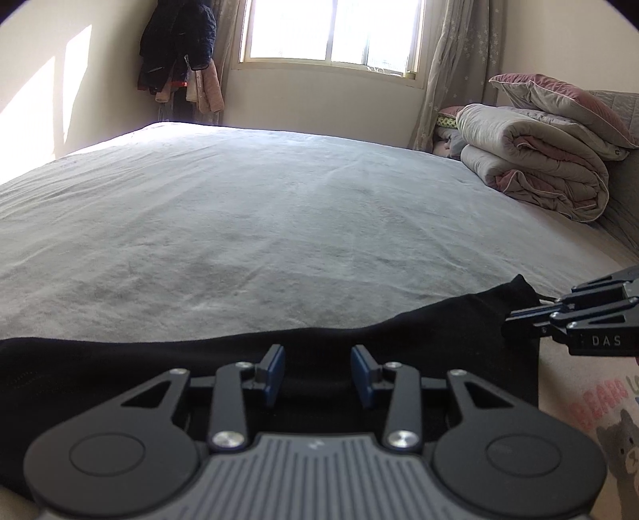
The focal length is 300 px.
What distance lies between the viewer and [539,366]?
0.565ft

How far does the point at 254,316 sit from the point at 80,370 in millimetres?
119

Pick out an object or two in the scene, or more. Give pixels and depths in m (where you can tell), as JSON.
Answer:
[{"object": "window", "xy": [331, 31]}, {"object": "black garment", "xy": [119, 372], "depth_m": 0.133}, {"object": "pillow", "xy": [572, 103]}, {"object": "grey bed", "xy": [279, 223], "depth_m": 0.328}]

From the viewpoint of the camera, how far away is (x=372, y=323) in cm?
20.4

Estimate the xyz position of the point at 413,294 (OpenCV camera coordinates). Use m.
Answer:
(0.082, 0.010, 0.243)

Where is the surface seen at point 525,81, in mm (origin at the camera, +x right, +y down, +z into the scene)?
(828, -791, 755)

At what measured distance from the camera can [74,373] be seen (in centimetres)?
12.2

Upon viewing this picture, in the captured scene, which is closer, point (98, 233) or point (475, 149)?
point (98, 233)

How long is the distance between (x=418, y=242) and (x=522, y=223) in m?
0.36

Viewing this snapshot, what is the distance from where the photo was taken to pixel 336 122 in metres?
2.00

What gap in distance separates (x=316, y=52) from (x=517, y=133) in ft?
6.16

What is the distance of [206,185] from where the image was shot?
1.405 feet

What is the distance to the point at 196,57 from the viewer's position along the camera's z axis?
57.63 inches

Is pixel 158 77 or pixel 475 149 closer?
pixel 475 149

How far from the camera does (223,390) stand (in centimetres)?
8.0

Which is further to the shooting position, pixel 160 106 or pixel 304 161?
pixel 160 106

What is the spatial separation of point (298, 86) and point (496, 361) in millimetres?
2305

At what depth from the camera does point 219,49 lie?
65.42 inches
